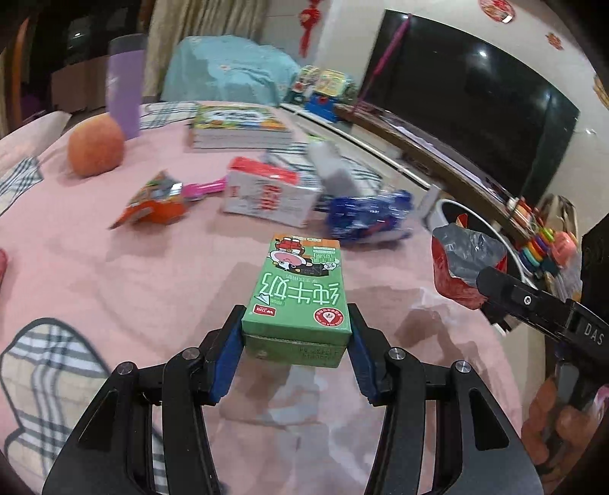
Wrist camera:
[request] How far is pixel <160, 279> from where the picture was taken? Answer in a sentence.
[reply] Pixel <160, 279> sits about 15.5cm away.
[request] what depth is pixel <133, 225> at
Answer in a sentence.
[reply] I'd estimate 18.3cm.
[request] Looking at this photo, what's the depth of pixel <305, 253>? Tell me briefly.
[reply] Maybe 13.7cm.
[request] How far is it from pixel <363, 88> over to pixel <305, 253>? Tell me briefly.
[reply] Estimated: 143.1cm.
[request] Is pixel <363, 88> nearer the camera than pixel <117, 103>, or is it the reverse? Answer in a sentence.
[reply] The closer one is pixel <117, 103>.
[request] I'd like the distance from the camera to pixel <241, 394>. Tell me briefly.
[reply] Roughly 11.6cm.
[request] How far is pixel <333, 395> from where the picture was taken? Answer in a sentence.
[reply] The depth is 12.6cm.
